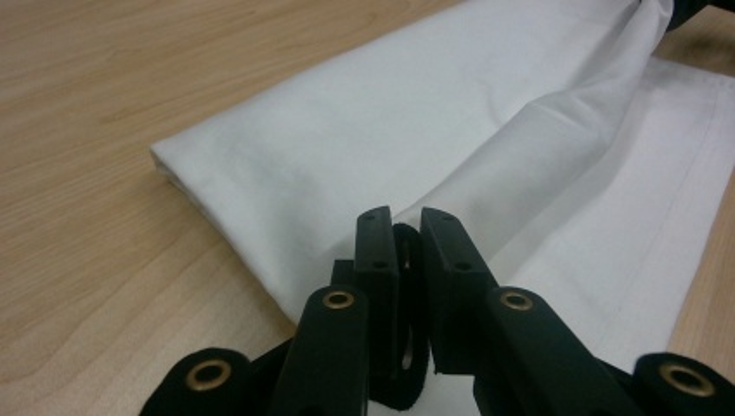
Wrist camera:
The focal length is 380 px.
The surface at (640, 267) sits 6.4 in from the camera.
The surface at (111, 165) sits 6.9 in from the camera.
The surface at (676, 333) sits 5.7 in from the camera.
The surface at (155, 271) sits 5.6 in from the camera.
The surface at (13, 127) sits 7.3 in from the camera.
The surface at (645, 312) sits 5.9 in from the camera.
